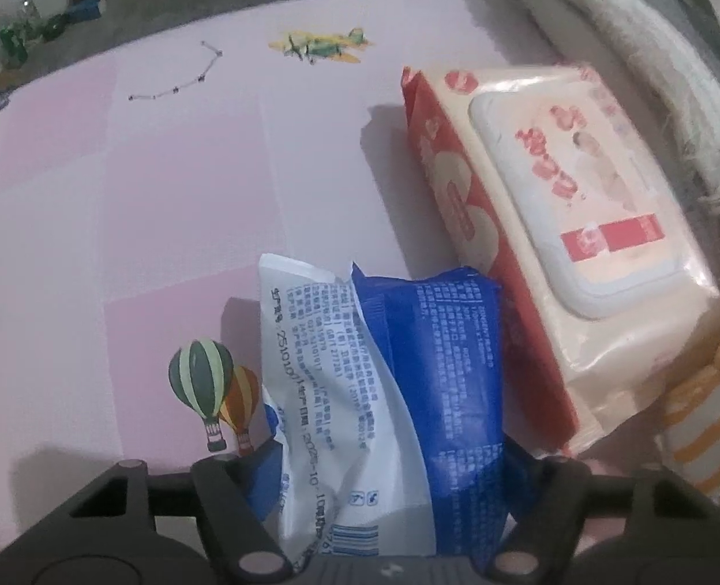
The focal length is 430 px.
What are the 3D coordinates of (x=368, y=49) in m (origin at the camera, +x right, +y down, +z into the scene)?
(0.003, -0.164, 0.261)

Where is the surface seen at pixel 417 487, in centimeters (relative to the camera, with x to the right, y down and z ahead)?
(1.4, 5.0, 10.4)

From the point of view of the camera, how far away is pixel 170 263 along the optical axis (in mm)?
197

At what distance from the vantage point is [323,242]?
0.204m

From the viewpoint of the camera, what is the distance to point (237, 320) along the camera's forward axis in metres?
0.189

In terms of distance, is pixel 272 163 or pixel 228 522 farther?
pixel 272 163

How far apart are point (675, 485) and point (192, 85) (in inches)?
11.89

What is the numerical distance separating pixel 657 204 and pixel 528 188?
6.8 centimetres

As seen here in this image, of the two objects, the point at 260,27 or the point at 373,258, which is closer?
the point at 373,258

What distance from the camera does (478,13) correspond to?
0.283m

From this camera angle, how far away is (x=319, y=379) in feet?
0.374

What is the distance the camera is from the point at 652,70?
0.177 meters

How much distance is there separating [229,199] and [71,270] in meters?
0.094

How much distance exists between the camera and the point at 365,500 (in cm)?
10.2

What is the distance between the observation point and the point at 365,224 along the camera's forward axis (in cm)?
20.9

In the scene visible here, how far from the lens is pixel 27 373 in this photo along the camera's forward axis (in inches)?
6.81

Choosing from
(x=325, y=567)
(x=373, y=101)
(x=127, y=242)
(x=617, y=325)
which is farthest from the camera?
(x=373, y=101)

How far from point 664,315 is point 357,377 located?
0.131 metres

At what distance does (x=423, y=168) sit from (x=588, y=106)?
9.1cm

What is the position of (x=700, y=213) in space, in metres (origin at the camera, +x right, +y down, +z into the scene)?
(0.165, -0.044, 0.164)

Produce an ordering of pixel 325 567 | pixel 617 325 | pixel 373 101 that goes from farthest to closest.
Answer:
pixel 373 101 → pixel 617 325 → pixel 325 567

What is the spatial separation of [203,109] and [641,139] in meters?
0.242

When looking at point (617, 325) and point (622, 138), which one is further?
point (622, 138)
